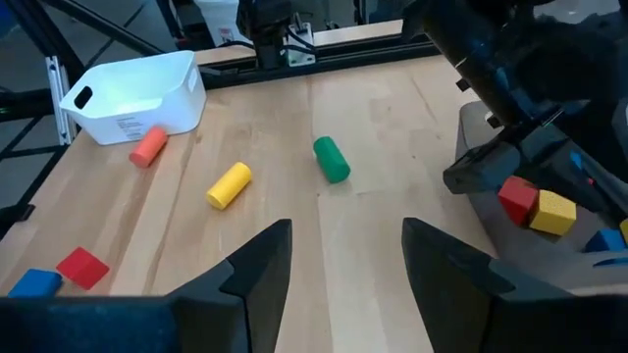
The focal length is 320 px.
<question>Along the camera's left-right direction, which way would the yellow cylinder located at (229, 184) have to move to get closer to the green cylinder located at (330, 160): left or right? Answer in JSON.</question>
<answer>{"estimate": "right"}</answer>
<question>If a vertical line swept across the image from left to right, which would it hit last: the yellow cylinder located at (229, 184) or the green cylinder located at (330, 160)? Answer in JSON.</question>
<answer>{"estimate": "the green cylinder"}</answer>
